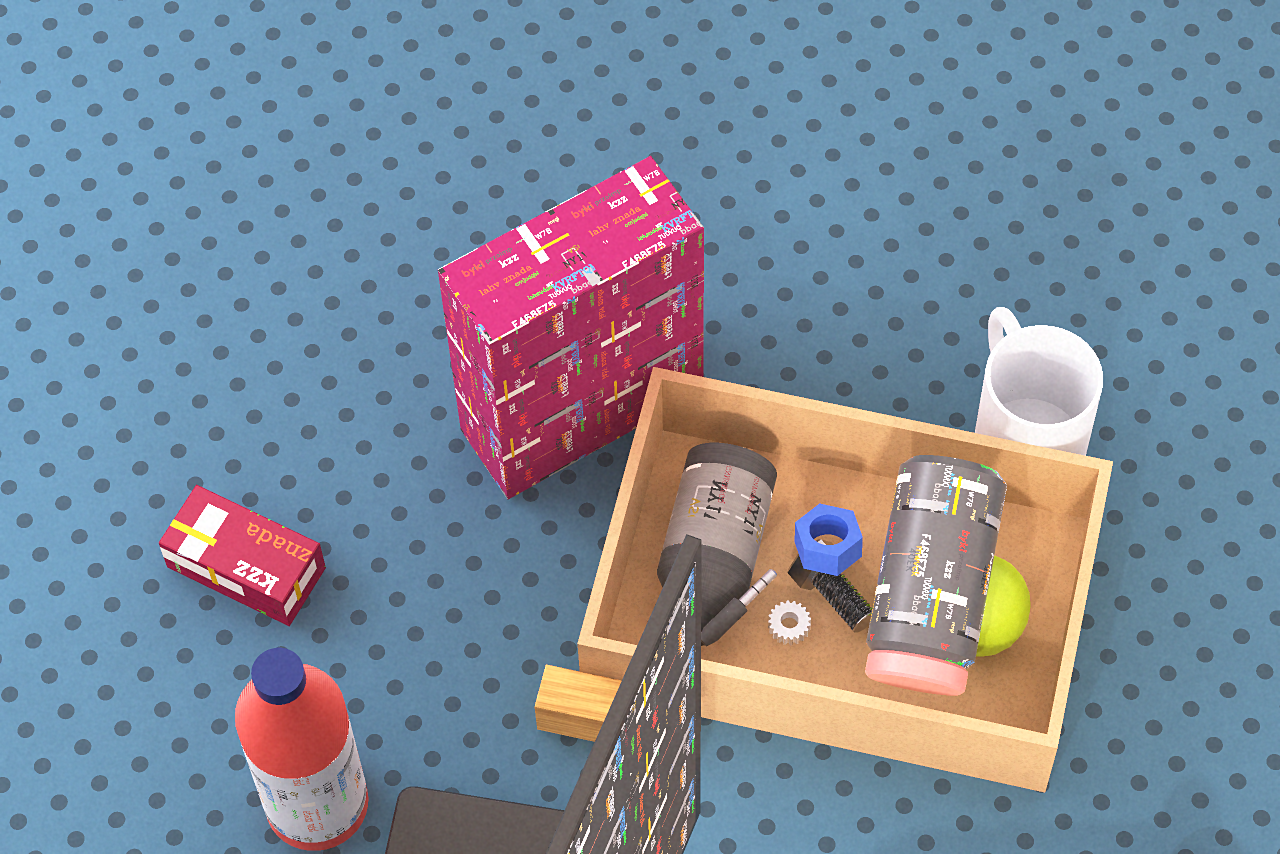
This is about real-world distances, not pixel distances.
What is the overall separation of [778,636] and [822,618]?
1.36 inches

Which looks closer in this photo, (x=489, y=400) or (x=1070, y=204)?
(x=489, y=400)

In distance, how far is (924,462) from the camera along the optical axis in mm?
1915

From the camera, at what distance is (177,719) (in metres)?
1.998

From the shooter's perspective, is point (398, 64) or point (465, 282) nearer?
point (465, 282)

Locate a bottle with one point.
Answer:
[301,752]

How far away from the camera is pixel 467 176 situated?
2182 millimetres

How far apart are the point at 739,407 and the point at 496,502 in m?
0.174

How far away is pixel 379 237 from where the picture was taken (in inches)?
85.06

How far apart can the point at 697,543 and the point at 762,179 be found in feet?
2.242

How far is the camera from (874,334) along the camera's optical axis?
6.953 feet

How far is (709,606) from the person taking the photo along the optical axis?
197.9 cm

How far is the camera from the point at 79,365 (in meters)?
2.118

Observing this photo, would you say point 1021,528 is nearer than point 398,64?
Yes

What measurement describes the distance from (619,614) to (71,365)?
0.416 metres

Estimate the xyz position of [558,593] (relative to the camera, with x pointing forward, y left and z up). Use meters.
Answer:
(2.034, 0.053, -0.108)

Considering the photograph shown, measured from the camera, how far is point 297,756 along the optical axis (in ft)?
5.982

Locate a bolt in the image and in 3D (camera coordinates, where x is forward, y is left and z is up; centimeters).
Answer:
(834, 593), at (200.3, -12.4, -10.6)

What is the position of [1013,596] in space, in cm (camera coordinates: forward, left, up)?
(195.9, -23.3, -10.6)
